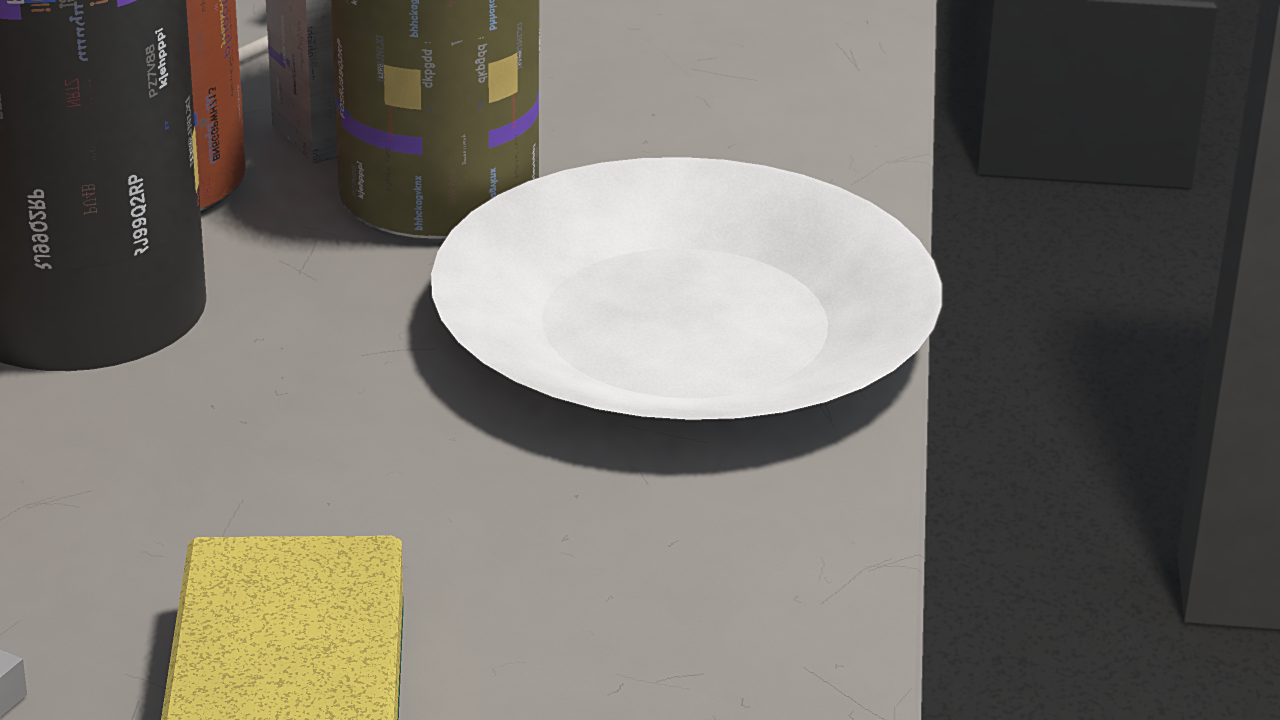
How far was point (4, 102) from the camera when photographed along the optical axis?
90.9 centimetres

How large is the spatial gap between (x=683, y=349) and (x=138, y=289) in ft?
0.604

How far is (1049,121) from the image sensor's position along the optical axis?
301.3 cm

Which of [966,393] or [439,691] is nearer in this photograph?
[439,691]

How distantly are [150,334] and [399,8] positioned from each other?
14.1cm

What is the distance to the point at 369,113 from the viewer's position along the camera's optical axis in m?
1.016

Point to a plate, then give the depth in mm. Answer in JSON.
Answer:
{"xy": [686, 288], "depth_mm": 1009}

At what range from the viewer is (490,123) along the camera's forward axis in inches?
40.05

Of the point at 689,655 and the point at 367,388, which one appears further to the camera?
the point at 367,388

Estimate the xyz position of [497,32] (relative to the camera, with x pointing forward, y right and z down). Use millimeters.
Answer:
(1000, -50, -114)

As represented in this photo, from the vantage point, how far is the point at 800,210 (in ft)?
3.397

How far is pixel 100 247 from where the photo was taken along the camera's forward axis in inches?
37.04

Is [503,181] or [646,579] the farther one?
[503,181]

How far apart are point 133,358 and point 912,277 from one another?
0.878 feet

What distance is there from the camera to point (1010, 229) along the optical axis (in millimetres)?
2963

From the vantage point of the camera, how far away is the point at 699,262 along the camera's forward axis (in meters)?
1.025

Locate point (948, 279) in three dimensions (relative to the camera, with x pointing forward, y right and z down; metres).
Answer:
(2.875, 0.309, -0.081)

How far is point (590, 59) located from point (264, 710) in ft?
1.502
